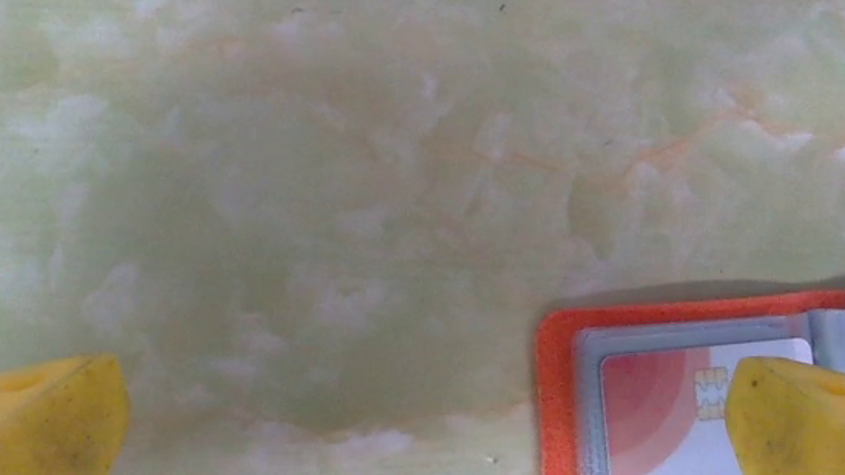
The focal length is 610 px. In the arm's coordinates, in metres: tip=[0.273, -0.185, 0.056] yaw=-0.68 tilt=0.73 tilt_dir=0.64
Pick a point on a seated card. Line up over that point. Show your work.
Seated card: pixel (665, 440)
Where the gripper would land: (384, 326)
Offset right in the picture ≈ 0.064 m
Offset up in the picture ≈ -0.024 m
Picture right, in the arm's axes = (cos(yaw), sin(yaw)) = (cos(-0.68), sin(-0.68)) = (0.778, -0.629)
Picture up, in the arm's axes = (-sin(yaw), cos(yaw)) = (0.629, 0.778)
Move = offset right × picture right + offset up × picture up = 0.064 × (0.778, -0.629) + (-0.024) × (0.629, 0.778) = (0.035, -0.059) m
Target = tip + move = (0.273, -0.185) + (0.035, -0.059) = (0.308, -0.244) m
Length of the move = √(0.035² + (-0.059)²) = 0.069 m
Lined up before moving (within 0.02 m)? 0.069 ≥ 0.02, so no
